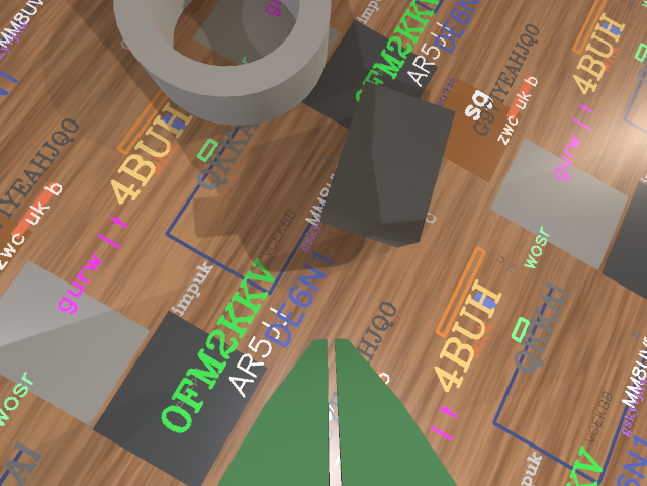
Operator: Is the roll of tape @ (227, 85) less than 30 centimeters from the gripper's fingertips? Reply YES or NO.
Robot: YES
Operator: In the tool frame, what's the up-or-down component of the offset to the block @ (388, 166) from the tool axis in centimeters?
Robot: up: 6.4
Operator: Within 5 centimeters, is the end effector aimed at pixel (284, 355)? Reply YES or NO.
Robot: YES
Operator: How far to go forward till I'm level with the block @ (388, 166) in centimeters? Just the number.
Robot: 4.4
